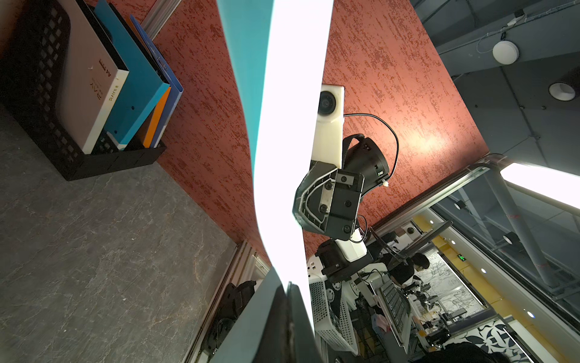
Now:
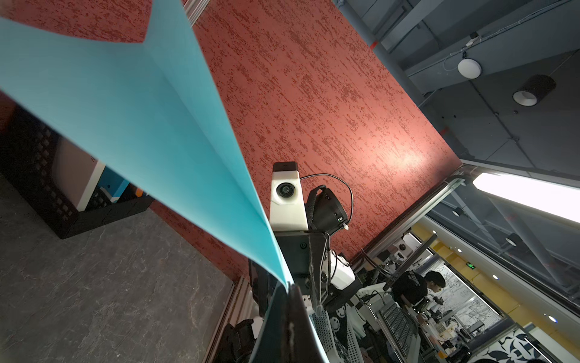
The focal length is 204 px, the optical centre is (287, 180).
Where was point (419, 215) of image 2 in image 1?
[432, 201]
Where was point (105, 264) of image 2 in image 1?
[112, 211]
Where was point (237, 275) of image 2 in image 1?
[240, 238]
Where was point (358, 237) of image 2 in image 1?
[366, 215]
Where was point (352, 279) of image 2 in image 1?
[364, 252]
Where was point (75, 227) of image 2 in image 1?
[81, 170]
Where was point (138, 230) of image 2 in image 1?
[145, 182]
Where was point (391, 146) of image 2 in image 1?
[417, 124]
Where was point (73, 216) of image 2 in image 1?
[78, 158]
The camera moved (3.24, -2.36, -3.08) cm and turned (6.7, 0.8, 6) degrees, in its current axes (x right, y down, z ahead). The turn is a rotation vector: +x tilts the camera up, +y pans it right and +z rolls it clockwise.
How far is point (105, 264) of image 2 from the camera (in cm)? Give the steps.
In image 1: (112, 211)
Lens distortion: small
Corrected for the turn = (112, 211) rotated by (-6.7, -0.8, -6) degrees = (107, 256)
Disparity in y = 256 - 264 = -8 px, too small to triangulate
Depth by eye: about 53.8 cm
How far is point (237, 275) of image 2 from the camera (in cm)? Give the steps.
In image 1: (240, 238)
Lens distortion: small, but non-square pixels can throw off triangulation
Depth by eye: about 87.7 cm
